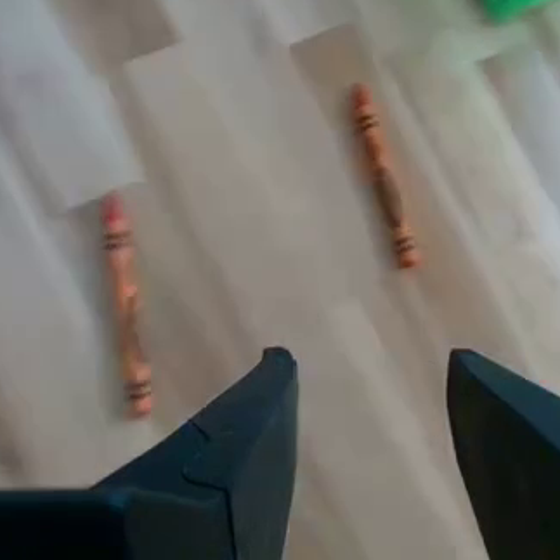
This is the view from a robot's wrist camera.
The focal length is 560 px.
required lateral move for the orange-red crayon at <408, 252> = Right.
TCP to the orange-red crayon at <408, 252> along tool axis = 159 millimeters.
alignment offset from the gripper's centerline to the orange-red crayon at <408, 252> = 27 millimeters right, 28 millimeters down.
